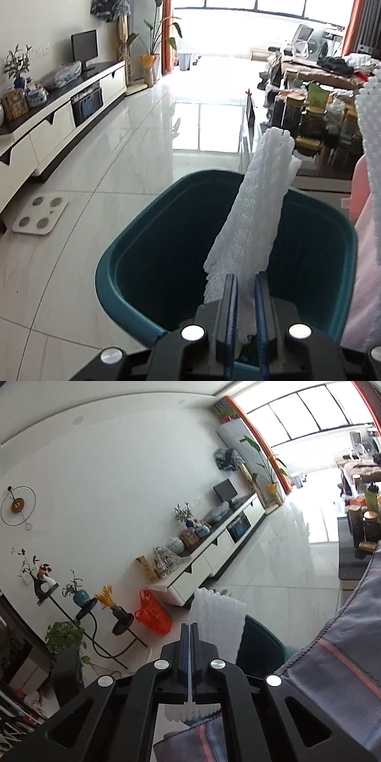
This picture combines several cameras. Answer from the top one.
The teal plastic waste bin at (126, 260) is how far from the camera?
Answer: 22 cm.
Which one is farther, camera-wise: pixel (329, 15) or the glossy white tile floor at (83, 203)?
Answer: Pixel (329, 15).
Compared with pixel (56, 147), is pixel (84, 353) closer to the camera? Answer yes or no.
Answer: Yes.
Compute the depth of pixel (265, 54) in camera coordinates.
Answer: 355 cm.
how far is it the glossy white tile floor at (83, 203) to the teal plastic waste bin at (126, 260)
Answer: 119 cm.
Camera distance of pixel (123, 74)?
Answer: 246 cm.
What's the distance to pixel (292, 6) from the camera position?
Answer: 354 cm.
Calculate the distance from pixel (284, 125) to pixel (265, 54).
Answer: 320 cm.
